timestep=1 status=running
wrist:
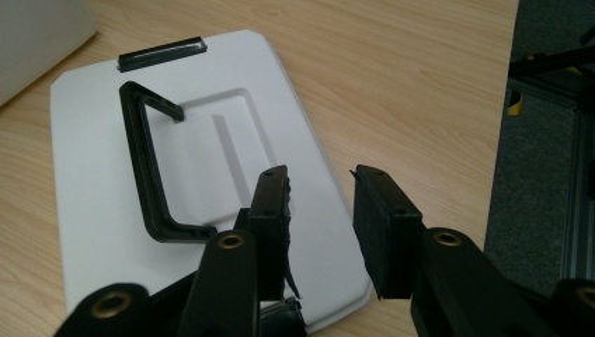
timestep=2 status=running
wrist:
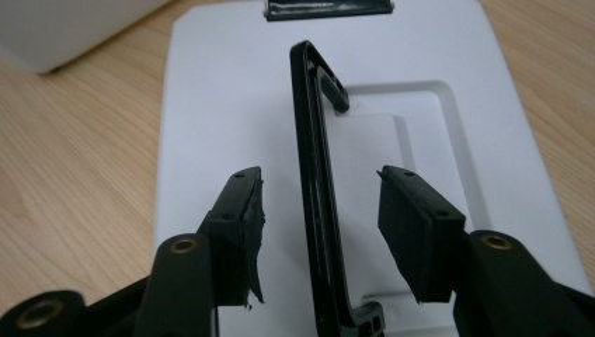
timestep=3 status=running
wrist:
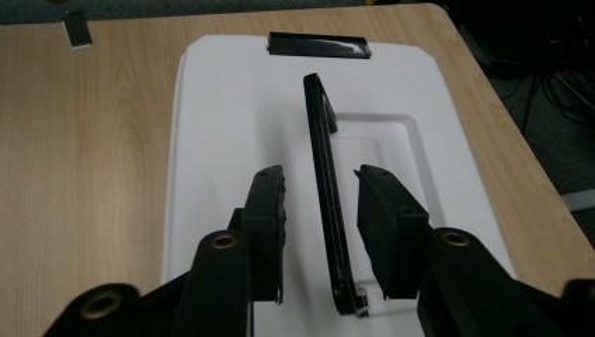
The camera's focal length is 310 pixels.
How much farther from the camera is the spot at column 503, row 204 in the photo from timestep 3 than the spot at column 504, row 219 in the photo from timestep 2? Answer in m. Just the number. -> 0.221
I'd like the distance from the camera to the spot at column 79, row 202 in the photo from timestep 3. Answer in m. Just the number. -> 0.278
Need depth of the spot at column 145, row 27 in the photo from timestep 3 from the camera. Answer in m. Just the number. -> 0.375
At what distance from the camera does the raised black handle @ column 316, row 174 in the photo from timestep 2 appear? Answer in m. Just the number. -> 0.093
